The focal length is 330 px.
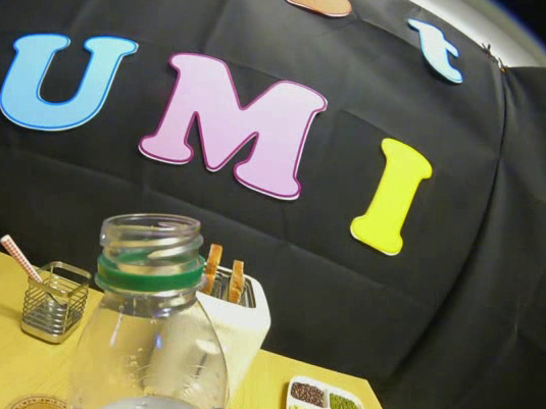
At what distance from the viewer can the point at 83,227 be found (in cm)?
62.4

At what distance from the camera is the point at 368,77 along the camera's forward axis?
747 mm

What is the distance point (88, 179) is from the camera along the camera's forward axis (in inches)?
24.56

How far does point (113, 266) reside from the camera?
0.081m

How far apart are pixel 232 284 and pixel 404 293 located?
0.551m

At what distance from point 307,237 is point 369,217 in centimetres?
15.9

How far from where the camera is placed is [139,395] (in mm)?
75

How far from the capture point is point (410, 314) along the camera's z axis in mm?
779

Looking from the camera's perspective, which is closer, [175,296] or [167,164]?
[175,296]

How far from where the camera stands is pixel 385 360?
0.776 m

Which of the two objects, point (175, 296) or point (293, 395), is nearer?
point (175, 296)

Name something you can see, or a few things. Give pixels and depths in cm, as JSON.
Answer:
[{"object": "uncapped bottle", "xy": [149, 378], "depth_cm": 7.7}]

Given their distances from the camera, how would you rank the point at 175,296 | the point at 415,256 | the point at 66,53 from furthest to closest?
the point at 415,256
the point at 66,53
the point at 175,296

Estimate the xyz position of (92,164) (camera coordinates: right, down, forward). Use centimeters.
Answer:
(-36.3, -11.1, 62.5)

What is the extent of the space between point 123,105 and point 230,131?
0.228 meters

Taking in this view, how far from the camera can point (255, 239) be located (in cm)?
68.8

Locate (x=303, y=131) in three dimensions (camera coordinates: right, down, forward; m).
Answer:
(0.074, -0.179, 0.705)

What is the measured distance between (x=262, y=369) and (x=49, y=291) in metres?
0.375
